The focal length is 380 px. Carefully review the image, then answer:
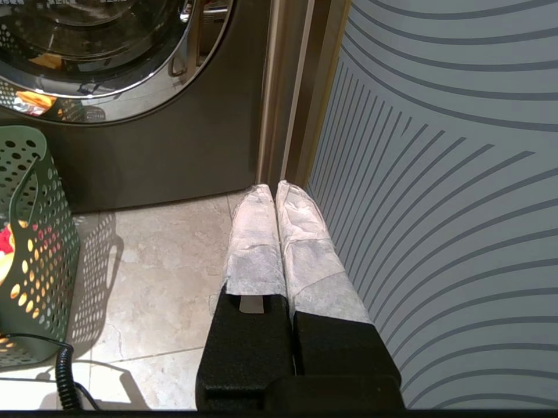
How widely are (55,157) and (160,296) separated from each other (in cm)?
38.2

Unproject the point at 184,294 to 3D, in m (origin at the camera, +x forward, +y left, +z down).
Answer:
(0.835, 0.216, 0.195)

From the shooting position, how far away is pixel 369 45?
0.987 ft

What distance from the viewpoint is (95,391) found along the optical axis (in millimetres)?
682

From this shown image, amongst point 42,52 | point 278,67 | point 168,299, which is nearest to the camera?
point 278,67

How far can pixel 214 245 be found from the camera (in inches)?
36.51

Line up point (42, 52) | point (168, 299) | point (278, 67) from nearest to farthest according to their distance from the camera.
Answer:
point (278, 67) → point (42, 52) → point (168, 299)

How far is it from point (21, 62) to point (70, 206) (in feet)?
1.29

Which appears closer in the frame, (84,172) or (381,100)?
(381,100)

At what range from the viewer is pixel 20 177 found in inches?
29.64

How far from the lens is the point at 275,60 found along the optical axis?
283 millimetres

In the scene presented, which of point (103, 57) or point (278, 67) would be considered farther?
point (103, 57)

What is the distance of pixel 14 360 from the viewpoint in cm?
61.7

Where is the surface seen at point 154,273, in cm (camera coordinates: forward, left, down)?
(86.0, 29.5, 15.1)

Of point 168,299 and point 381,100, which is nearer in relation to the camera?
point 381,100

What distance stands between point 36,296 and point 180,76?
463 mm

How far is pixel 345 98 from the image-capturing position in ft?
1.14

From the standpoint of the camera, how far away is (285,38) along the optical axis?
25.9cm

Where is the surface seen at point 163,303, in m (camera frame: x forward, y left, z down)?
(0.815, 0.258, 0.212)

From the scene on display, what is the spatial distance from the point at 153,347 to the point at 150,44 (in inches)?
23.16

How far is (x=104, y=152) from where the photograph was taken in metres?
0.79

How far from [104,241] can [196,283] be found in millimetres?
260

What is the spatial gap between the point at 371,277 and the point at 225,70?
0.53 meters
